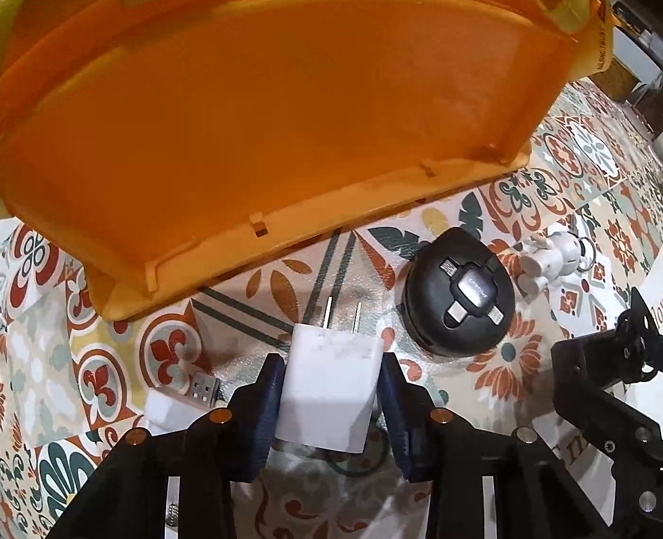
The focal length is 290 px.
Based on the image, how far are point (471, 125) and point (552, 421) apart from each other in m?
0.169

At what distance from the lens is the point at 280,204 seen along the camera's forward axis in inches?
5.18

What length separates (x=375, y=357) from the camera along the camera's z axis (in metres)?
0.105

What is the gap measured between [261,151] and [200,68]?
0.144 feet

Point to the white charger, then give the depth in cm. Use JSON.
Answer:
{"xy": [330, 382], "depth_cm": 10.1}

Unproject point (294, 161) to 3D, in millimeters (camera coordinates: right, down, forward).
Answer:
(-14, -42, 107)

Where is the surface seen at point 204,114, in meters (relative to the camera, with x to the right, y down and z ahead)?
(-0.034, -0.042, 0.065)

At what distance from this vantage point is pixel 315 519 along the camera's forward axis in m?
0.098

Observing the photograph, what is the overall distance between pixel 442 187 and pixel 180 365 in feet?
0.530

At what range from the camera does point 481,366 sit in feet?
0.417

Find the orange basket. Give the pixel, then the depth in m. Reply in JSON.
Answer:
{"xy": [263, 120], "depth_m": 0.079}

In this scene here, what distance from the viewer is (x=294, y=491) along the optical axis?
0.339ft

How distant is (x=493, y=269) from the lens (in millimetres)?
119

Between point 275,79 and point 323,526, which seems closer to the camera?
point 275,79

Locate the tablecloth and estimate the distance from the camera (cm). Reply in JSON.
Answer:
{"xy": [571, 192], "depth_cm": 17.9}

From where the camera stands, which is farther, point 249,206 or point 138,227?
point 249,206

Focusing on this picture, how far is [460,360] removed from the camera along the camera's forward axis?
0.128m

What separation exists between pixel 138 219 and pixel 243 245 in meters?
0.050

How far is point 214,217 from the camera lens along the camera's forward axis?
11.6 cm

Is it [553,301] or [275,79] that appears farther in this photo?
[553,301]
